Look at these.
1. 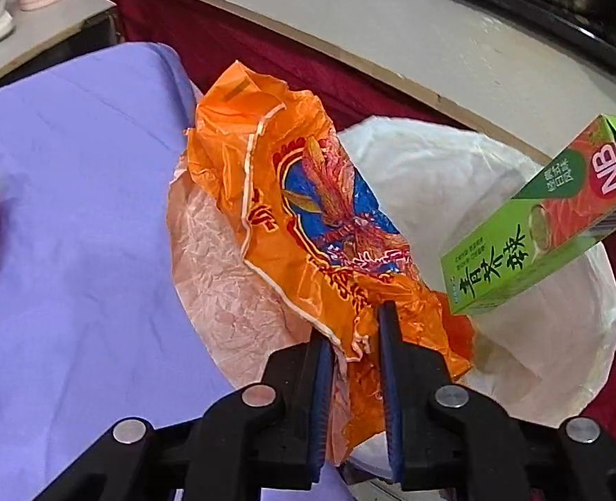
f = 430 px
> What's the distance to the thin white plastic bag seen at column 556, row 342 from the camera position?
approx. 0.295 meters
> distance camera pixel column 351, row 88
approx. 0.458 meters
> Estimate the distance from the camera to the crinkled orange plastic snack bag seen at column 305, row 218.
approx. 0.113 meters
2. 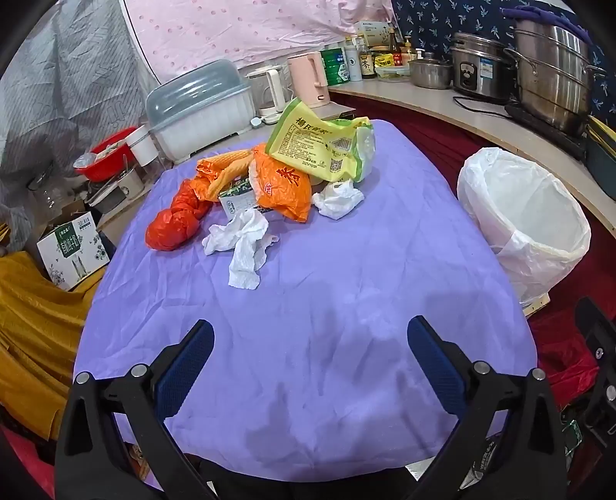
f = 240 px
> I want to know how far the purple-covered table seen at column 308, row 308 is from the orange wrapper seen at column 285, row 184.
approx. 0.162 meters
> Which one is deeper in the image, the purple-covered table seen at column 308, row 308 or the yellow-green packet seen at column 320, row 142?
the yellow-green packet
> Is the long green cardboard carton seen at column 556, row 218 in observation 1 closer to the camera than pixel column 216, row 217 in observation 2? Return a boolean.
true
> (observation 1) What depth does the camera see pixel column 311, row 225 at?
approx. 0.114 meters
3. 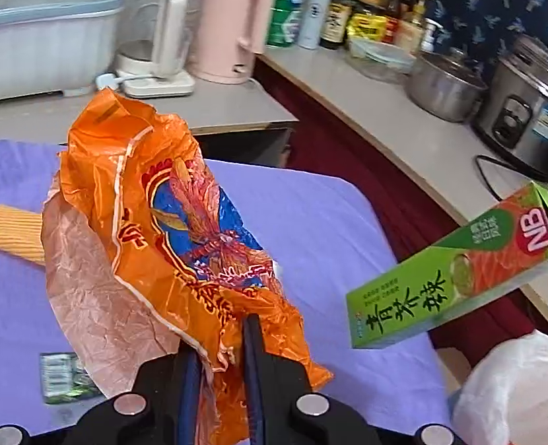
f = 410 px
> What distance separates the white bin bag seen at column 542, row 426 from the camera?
approx. 0.437 meters
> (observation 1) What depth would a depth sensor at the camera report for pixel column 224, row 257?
approx. 0.119 meters
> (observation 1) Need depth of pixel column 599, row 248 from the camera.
approx. 0.266 meters
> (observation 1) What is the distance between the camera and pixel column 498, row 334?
approx. 0.404 meters
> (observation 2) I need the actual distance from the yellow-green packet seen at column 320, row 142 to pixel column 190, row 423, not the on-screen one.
approx. 0.385 meters
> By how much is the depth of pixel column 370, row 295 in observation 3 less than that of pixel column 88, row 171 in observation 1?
0.085 meters
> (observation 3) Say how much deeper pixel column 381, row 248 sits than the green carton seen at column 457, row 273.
approx. 0.315 meters
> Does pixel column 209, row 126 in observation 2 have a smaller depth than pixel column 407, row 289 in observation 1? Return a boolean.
false
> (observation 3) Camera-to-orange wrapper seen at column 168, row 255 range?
approx. 0.104 meters
